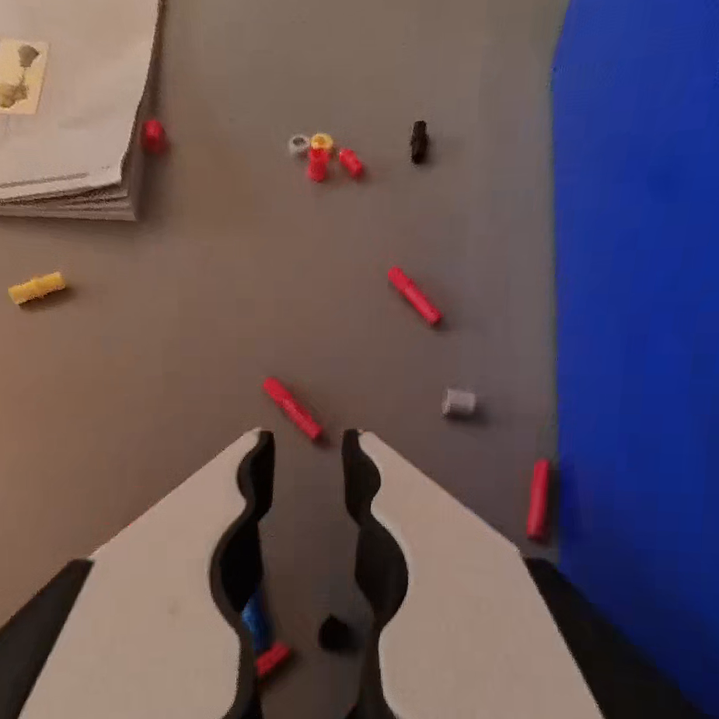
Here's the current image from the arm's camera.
In this image, the depth of the point at [138, 494] is roughly 6.5 inches.
From the viewpoint of this photo, the point at [195, 647] is 2.8 inches away.
A string stretched from the point at [672, 12] to the point at [64, 450] would measure 6.9 inches.
The scene depth at the point at [64, 450] is 6.7 inches.
Depth-wise, of the point at [611, 477] and the point at [152, 95], the nearer is the point at [611, 477].
